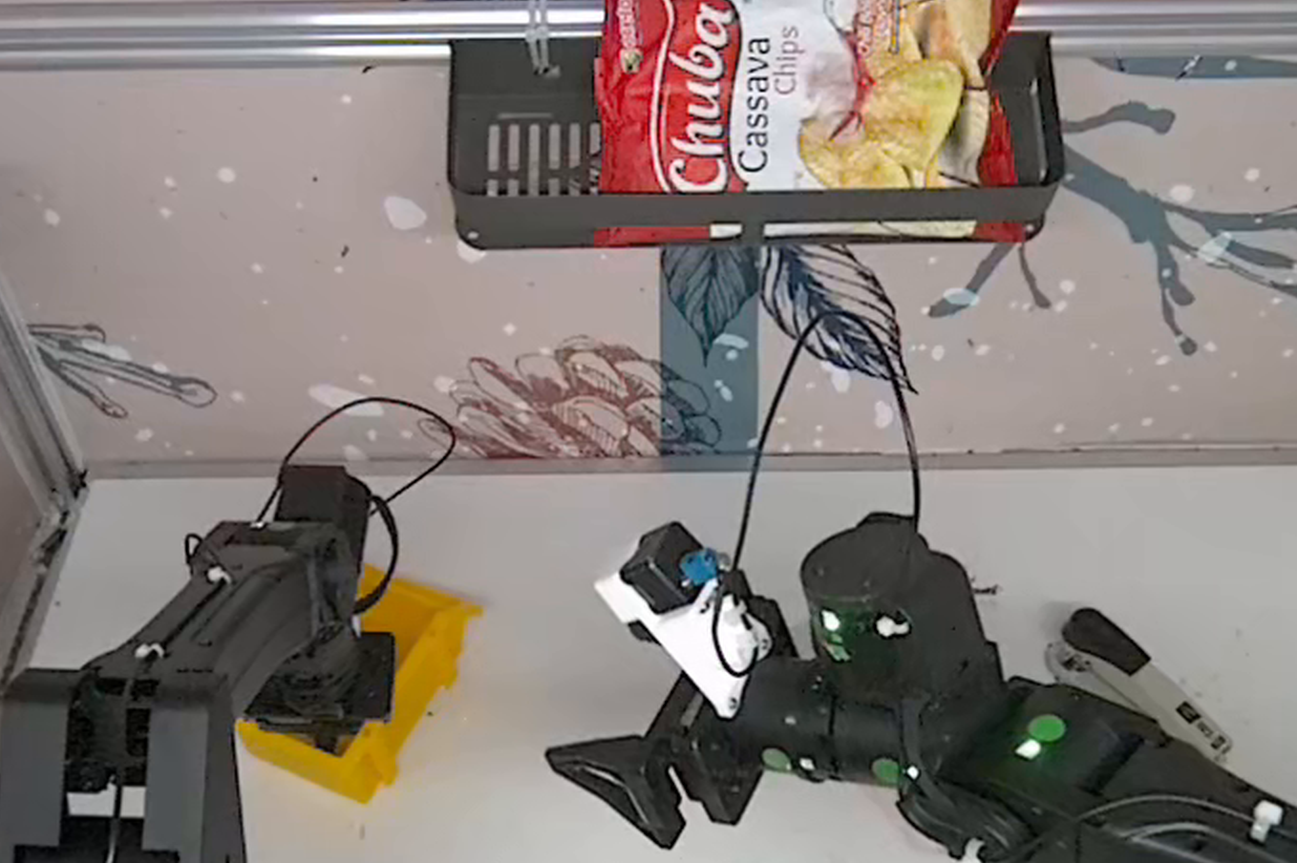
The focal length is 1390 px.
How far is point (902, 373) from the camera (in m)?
1.222
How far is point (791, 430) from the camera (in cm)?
125.4
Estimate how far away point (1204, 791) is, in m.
0.547
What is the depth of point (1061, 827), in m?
0.549
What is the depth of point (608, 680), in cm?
109.2
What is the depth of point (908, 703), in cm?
59.0
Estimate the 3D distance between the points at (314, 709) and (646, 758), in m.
0.363
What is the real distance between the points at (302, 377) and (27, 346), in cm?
22.6
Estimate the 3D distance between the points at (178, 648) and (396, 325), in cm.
58.6
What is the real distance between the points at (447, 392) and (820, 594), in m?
0.699
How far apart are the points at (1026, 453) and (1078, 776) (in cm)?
75.2
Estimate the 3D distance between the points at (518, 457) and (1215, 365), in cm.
62.0
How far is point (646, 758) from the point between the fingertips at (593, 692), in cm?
10.3
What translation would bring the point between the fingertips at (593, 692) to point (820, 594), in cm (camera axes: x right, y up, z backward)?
10.4, 5.4, 15.8
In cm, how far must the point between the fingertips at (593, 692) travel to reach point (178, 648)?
21.7
